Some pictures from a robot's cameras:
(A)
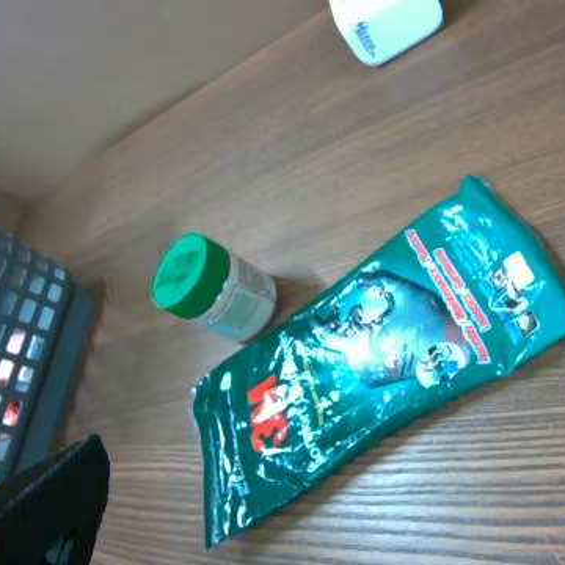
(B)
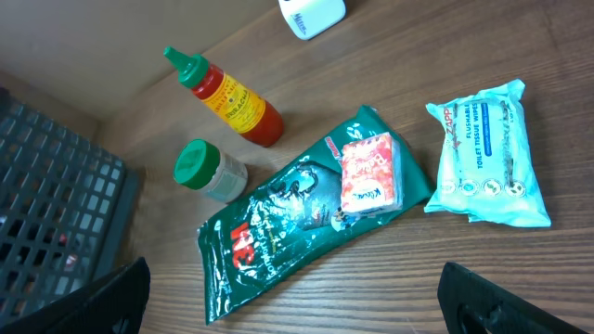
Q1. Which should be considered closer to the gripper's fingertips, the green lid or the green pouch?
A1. green pouch

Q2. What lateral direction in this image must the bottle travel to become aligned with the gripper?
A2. right

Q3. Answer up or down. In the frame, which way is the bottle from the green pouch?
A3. up

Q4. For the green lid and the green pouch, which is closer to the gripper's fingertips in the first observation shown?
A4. green pouch

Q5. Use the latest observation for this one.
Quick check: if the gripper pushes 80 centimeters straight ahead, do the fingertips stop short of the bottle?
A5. No.

